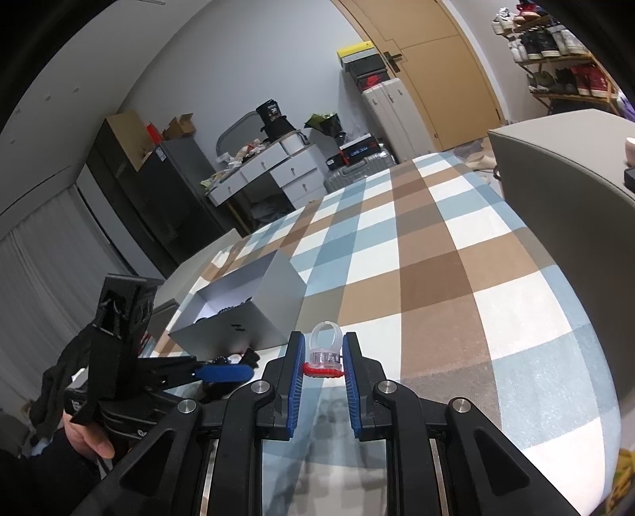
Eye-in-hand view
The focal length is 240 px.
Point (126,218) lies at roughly 214.0 cm from the camera.
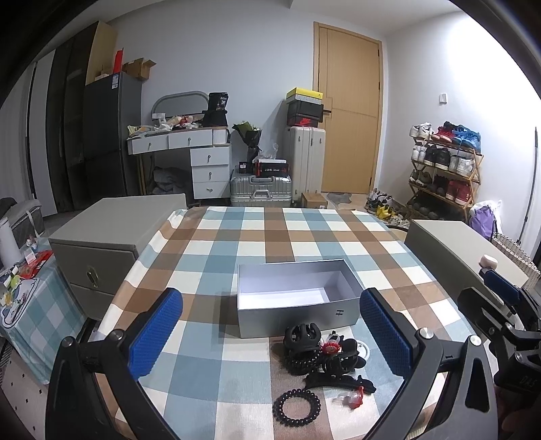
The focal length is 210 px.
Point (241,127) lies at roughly 174.3 cm from the camera.
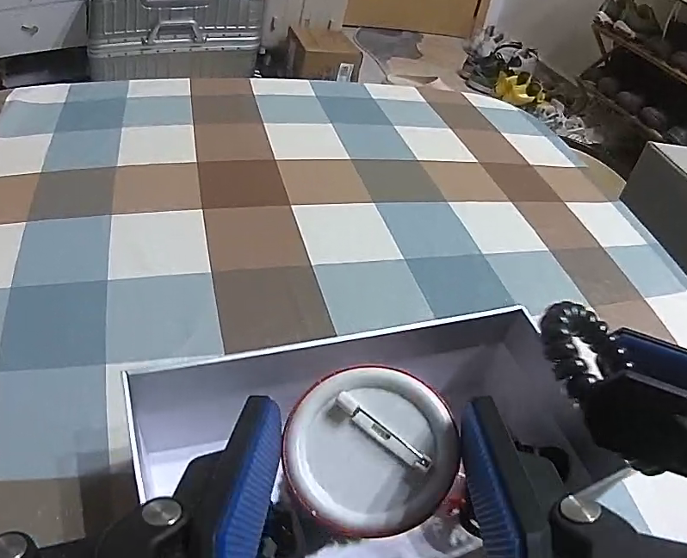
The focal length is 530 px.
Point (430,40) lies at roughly 221.0 cm from the camera.
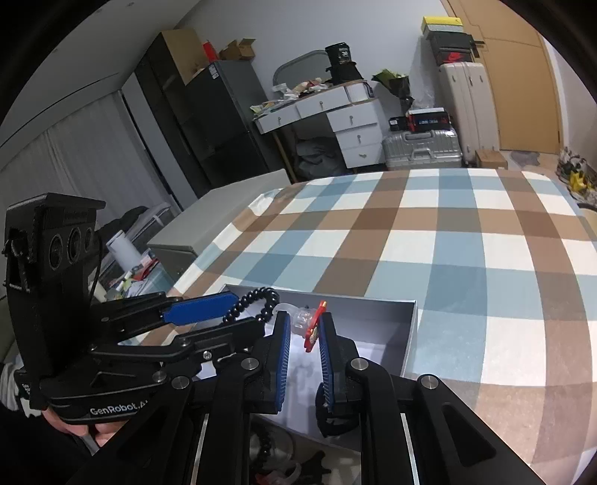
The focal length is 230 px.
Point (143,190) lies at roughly 257.7 cm from the camera.
